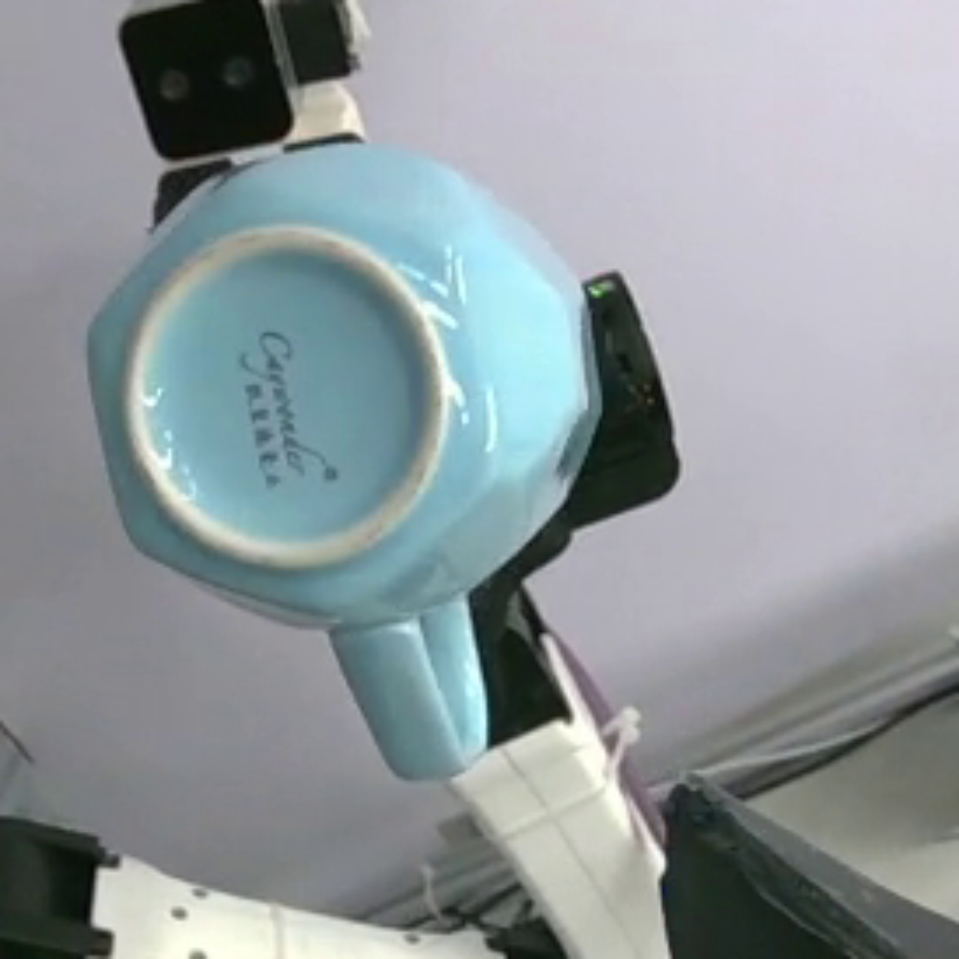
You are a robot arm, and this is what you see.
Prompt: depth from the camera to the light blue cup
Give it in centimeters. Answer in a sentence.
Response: I'd say 18.8 centimeters.

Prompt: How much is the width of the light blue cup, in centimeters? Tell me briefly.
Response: Best guess: 6.8 centimeters.

